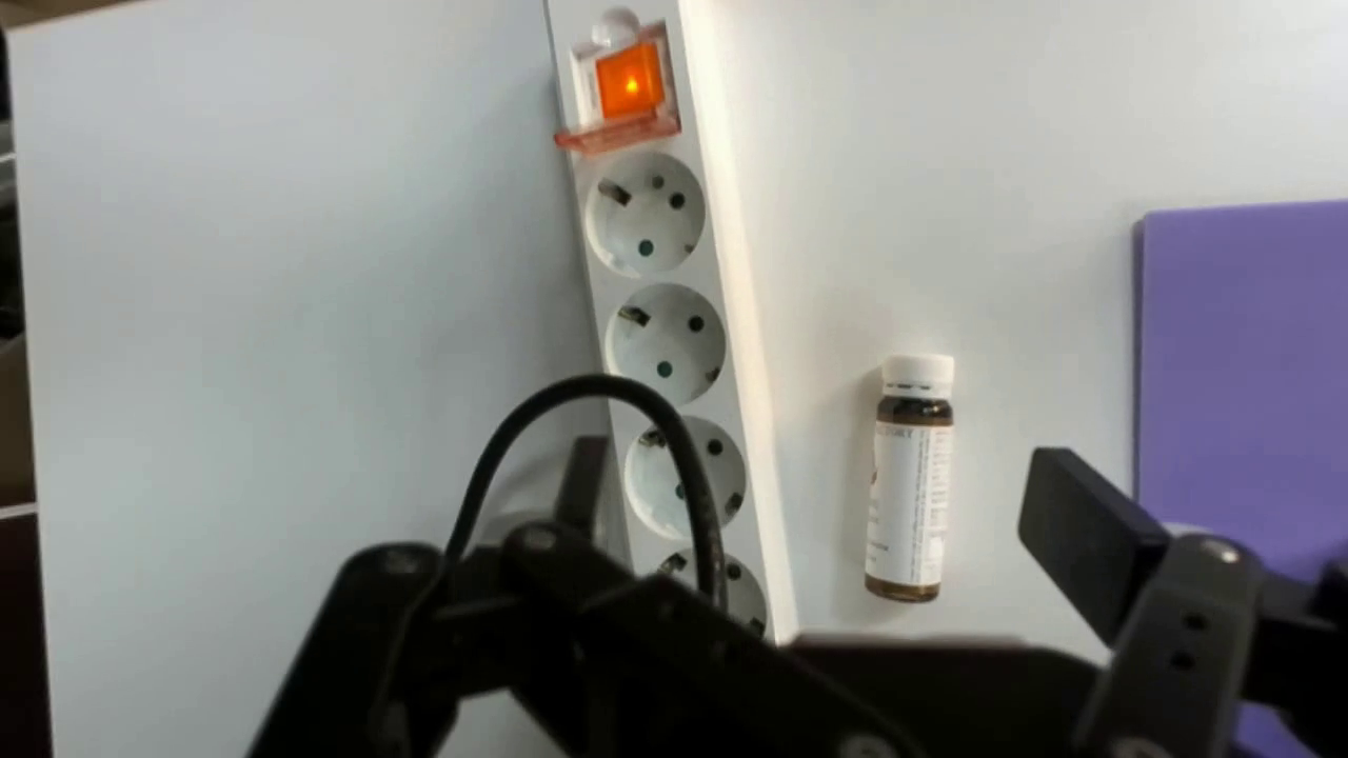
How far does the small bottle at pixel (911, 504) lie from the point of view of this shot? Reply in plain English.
The depth of the small bottle at pixel (911, 504) is 24.6 centimeters.

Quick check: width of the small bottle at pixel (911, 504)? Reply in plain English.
The small bottle at pixel (911, 504) has a width of 2.5 centimeters.

